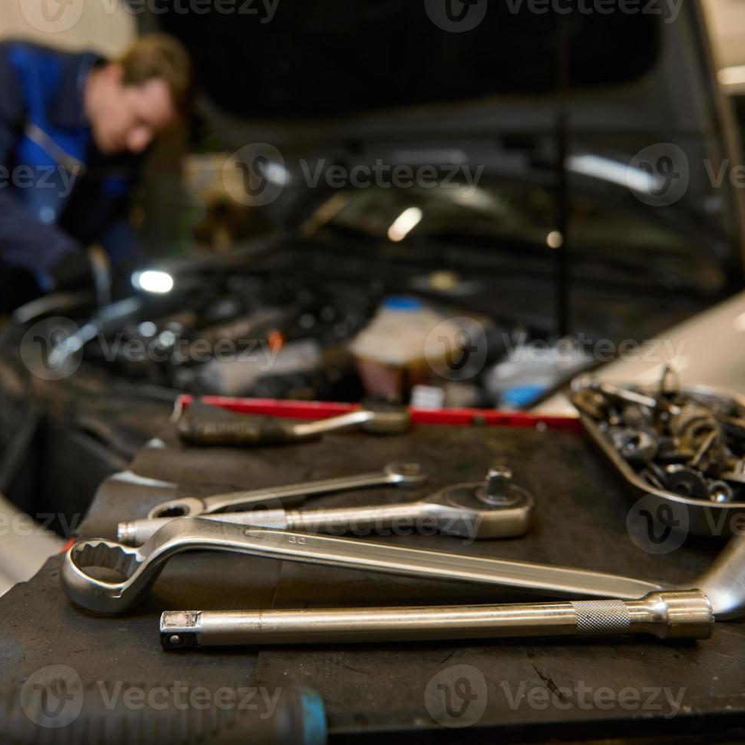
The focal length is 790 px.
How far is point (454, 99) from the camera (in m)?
1.75
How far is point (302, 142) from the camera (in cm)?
199.7
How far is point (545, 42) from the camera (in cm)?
152.9
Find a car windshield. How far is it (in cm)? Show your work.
Pixel: (535, 229)
Edges: (317, 210), (733, 253)
Size in pixels = sqrt((733 - 317)**2 + (253 - 210)**2) = 418 px
Real size ~ 87.2 cm
Depth = focal length * real size / size in pixels = 790 * 87.2 / 418 = 164.8 cm
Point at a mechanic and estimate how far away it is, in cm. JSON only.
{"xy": [30, 186], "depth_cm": 170.3}
